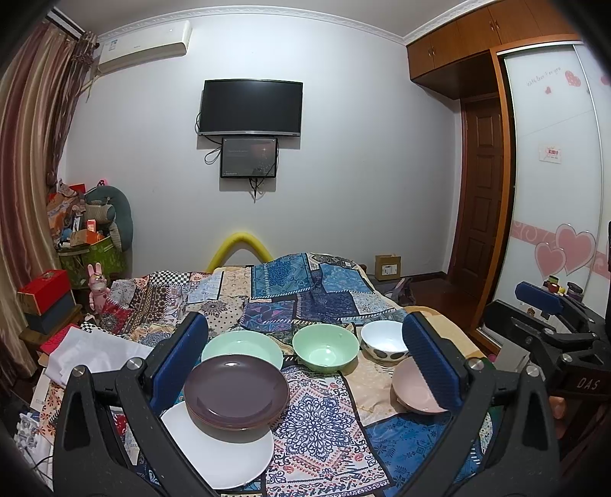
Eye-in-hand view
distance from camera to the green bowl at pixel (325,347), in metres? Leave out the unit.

0.526

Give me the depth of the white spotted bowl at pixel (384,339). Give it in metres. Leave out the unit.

0.551

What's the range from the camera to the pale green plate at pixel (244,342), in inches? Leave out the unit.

21.1

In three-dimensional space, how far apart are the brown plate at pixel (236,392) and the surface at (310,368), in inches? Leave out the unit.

6.5

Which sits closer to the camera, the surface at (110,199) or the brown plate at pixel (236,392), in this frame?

brown plate at pixel (236,392)

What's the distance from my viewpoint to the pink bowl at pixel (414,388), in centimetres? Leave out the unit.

38.0

